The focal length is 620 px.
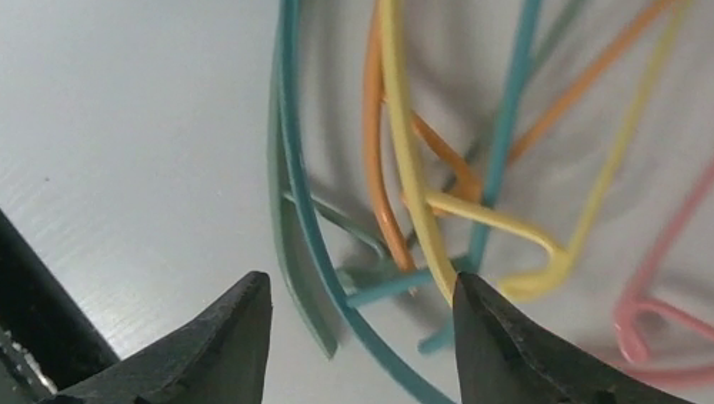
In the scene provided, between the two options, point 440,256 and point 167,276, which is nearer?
point 440,256

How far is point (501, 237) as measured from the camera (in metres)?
0.262

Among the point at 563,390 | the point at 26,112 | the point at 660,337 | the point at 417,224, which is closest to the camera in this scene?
the point at 563,390

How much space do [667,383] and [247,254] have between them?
0.630 feet

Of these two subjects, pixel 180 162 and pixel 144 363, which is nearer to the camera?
pixel 144 363

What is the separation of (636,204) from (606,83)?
0.169ft

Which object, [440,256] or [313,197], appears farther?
[313,197]

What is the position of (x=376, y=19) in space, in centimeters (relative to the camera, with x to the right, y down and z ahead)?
(0.8, -7.1, 24.2)

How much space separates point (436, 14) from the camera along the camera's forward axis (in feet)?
0.821

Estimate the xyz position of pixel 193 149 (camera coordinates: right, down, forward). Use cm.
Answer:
(-7.4, -2.4, 28.0)

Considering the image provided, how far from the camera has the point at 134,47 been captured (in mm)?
275

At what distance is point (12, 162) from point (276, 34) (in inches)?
5.79

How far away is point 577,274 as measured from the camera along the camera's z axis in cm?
26.1

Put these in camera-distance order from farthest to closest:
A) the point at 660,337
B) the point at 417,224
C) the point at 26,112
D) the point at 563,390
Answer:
the point at 26,112, the point at 660,337, the point at 417,224, the point at 563,390

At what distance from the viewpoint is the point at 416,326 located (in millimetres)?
277

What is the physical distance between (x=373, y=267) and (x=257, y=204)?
59 millimetres

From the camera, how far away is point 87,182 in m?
0.293

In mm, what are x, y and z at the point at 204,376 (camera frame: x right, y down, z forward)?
(-21, 24, 86)

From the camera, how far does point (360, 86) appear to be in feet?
0.853

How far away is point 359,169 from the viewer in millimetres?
268

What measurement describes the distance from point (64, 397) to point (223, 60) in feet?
0.692

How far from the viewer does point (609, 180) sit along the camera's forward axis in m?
0.251

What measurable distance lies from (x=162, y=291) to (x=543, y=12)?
21.2 centimetres
